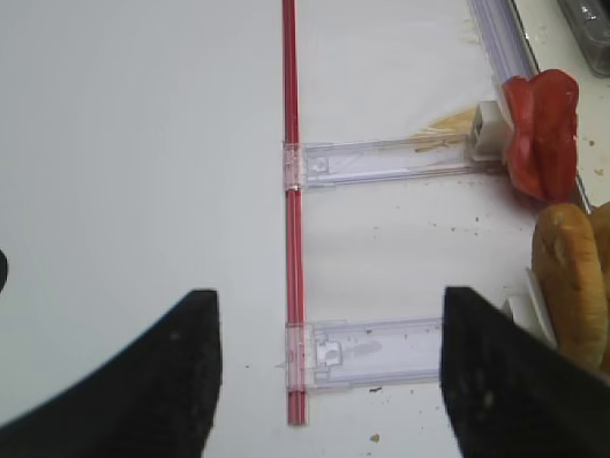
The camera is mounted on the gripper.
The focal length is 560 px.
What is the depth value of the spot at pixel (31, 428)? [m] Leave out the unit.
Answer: 0.071
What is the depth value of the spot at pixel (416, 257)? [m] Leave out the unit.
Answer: 0.364
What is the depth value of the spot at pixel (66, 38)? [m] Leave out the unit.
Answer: 0.511
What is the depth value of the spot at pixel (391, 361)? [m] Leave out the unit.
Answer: 0.333
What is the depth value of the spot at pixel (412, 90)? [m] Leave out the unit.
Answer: 0.435
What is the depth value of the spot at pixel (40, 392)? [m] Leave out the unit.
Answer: 0.349
